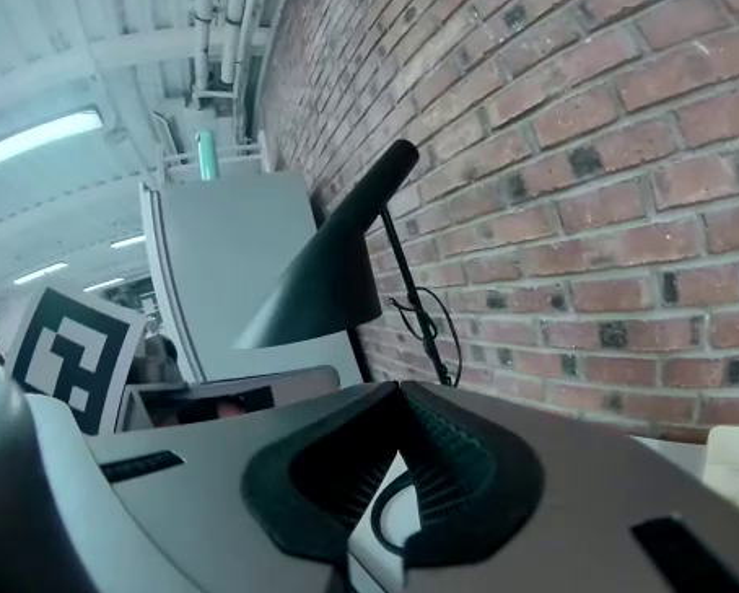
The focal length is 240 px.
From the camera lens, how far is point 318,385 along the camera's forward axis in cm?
17.4

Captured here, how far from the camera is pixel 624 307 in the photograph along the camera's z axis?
0.216 m

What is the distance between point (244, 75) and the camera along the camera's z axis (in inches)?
47.23

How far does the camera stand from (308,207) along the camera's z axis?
2.707ft

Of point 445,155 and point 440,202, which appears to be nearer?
point 445,155

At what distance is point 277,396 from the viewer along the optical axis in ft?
0.487

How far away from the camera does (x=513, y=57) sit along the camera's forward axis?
0.205 meters

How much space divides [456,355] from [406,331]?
17.9cm

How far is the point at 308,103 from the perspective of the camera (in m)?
0.763

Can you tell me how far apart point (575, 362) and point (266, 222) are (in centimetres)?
86.6

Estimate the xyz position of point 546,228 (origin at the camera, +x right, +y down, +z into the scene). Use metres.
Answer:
(0.243, -0.088, 0.277)

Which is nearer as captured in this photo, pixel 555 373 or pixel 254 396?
pixel 254 396

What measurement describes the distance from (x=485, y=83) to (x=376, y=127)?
30.4 cm

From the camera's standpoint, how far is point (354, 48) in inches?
17.98

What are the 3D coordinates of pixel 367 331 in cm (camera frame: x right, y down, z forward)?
(-1.0, 12.8, 90.8)

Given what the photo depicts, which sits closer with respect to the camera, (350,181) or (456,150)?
(456,150)

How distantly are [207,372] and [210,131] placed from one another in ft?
2.602

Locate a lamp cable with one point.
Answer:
(417, 300)
